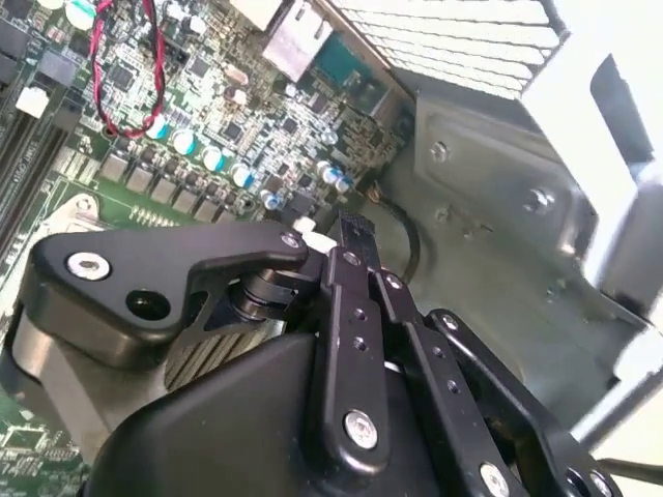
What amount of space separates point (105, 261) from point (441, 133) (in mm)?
116

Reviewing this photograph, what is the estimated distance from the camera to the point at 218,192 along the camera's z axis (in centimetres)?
19.0

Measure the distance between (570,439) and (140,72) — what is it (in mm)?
178

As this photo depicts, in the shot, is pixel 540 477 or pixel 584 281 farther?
pixel 584 281

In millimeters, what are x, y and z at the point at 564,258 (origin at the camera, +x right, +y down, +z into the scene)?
(65, 3, 113)

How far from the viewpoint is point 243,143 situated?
184mm

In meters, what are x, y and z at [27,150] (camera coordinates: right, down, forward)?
(-0.113, -0.036, 0.151)

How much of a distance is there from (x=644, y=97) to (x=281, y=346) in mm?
82

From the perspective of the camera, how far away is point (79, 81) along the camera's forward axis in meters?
0.147

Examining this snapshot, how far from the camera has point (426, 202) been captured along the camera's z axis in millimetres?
194

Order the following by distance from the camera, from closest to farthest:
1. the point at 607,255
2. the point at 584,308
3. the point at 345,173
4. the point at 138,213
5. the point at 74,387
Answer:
1. the point at 74,387
2. the point at 607,255
3. the point at 584,308
4. the point at 138,213
5. the point at 345,173

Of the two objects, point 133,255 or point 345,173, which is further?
point 345,173

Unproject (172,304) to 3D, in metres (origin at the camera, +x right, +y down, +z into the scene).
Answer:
(-0.028, 0.010, 0.071)

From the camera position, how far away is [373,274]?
12.5cm

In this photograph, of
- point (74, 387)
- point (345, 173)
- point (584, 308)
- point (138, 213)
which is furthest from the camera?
point (345, 173)

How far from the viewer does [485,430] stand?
0.251ft

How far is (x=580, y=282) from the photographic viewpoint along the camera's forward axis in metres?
0.114

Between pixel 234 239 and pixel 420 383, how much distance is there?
0.053 meters

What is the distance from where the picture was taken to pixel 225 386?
0.067m

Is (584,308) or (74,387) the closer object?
(74,387)

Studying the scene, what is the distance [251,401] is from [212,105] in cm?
13.8

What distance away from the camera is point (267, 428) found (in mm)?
65

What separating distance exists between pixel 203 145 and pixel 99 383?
0.431ft
